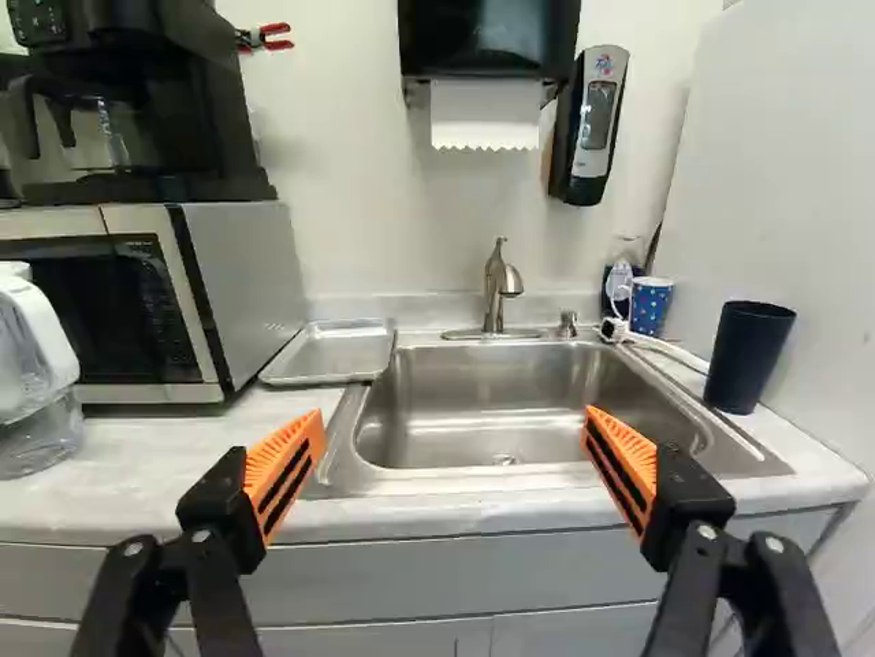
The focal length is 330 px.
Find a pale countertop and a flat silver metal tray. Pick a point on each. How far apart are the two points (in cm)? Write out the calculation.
Pale countertop: pixel (130, 472), depth ~ 40.6 cm
Flat silver metal tray: pixel (330, 353), depth ~ 72.4 cm
Offset in the image plane ~ 19.9 cm
Depth offset = 72.4 - 40.6 = 31.8 cm
Straight-line distance = sqrt(offset in the image plane**2 + depth offset**2) = sqrt(19.9**2 + 31.8**2) = 37.5 cm
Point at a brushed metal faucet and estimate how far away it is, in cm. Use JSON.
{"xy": [502, 288], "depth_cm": 58.3}
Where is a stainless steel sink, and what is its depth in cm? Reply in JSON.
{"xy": [479, 403], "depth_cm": 83.4}
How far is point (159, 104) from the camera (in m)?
0.489
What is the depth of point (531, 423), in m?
0.818
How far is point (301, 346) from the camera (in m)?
0.765
